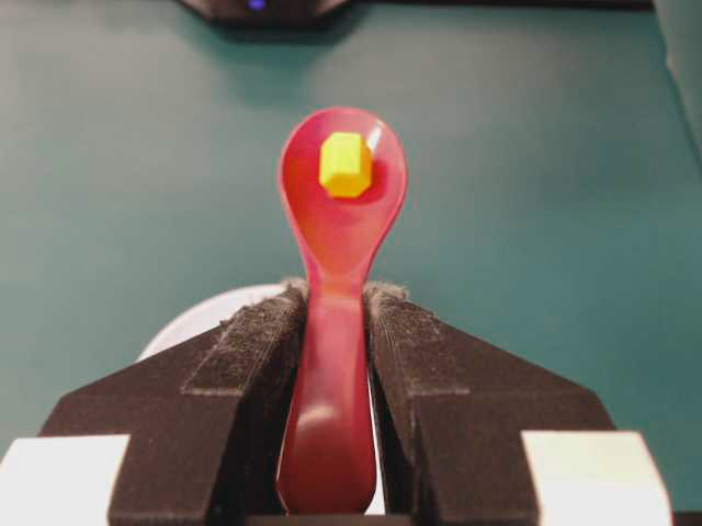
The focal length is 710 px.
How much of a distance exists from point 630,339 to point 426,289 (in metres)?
0.134

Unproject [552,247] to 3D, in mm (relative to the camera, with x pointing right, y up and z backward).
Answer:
(143, 19, -496)

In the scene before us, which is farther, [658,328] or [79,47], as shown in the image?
[79,47]

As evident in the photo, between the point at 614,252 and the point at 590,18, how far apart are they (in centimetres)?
26.5

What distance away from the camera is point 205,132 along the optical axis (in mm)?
534

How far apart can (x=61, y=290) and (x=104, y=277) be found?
27 mm

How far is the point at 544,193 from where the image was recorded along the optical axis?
523 millimetres

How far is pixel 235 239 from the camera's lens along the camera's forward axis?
1.580ft

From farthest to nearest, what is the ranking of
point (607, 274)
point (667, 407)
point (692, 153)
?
point (692, 153) → point (607, 274) → point (667, 407)

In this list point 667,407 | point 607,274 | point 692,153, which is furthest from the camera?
point 692,153

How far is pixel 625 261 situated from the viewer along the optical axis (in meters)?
0.493

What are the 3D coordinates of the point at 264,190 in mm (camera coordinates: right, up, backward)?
(-58, 60, -507)

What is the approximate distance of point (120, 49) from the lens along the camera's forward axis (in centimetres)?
57.8

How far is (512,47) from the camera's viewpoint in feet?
2.012

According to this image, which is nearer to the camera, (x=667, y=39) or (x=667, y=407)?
(x=667, y=407)

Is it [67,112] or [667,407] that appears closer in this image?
[667,407]

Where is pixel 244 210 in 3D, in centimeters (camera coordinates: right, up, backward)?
(-7.2, 4.4, -49.5)

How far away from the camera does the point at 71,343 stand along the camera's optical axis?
43.1 cm

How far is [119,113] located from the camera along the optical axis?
0.538 metres

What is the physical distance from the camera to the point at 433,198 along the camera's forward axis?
513 millimetres

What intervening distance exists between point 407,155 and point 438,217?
61 millimetres

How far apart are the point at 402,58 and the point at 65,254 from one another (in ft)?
1.026

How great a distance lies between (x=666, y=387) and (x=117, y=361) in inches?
13.21
